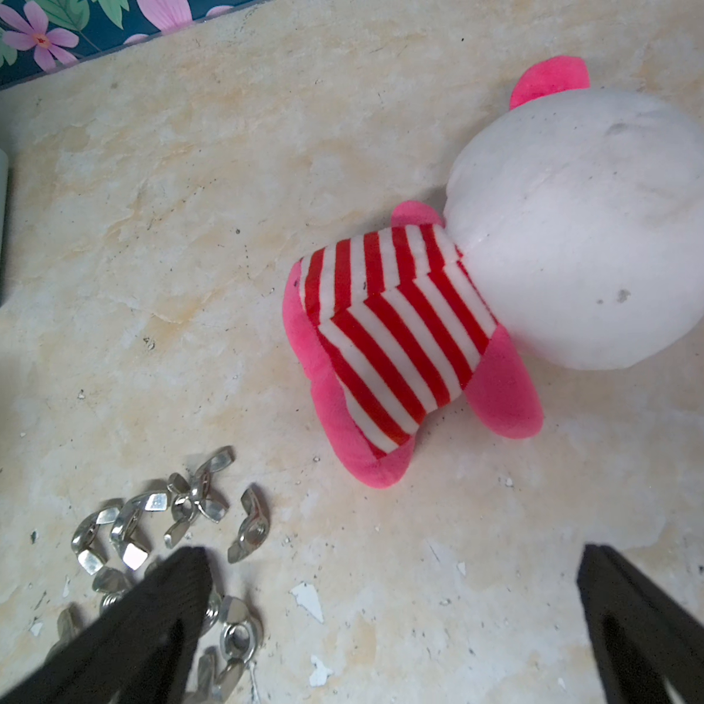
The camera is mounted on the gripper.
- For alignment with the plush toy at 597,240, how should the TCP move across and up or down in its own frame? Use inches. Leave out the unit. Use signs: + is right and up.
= [2.9, 2.3]
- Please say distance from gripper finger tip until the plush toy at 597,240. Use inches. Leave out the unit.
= 4.7
